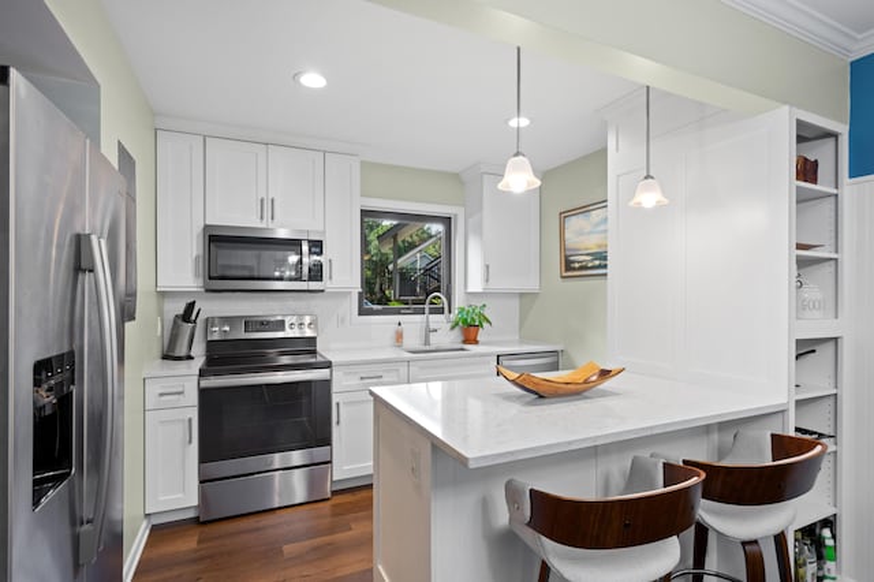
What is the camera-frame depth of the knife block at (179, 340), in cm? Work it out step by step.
Opposite edges: (179, 314), (170, 359)
Real size parallel to the image plane ~ 29.7 cm
Size in pixels = sqrt((179 - 170)**2 + (359 - 314)**2) = 46 px
Focal length ~ 460 px
Distance from the camera = focal length * real size / size in pixels = 460 * 29.7 / 46 = 297.0 cm
